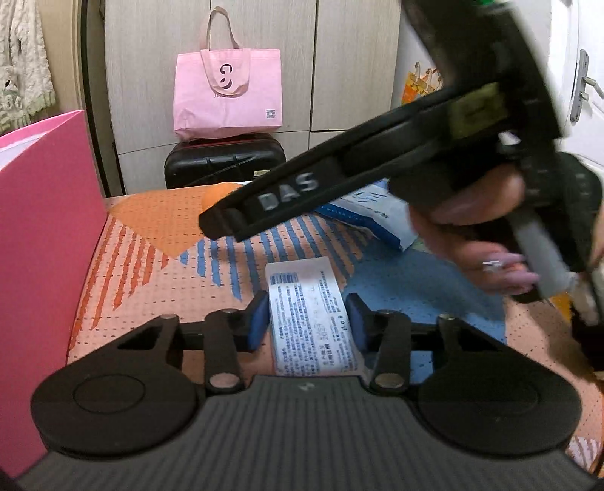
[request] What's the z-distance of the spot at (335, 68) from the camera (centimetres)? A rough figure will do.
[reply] 87cm
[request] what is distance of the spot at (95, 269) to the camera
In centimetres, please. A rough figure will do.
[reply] 17cm
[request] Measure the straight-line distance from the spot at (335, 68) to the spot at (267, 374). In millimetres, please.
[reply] 990mm
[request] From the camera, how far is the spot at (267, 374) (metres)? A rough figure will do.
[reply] 0.13m
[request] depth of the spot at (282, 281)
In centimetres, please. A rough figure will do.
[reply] 16cm
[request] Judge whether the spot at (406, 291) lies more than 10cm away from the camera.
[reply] Yes
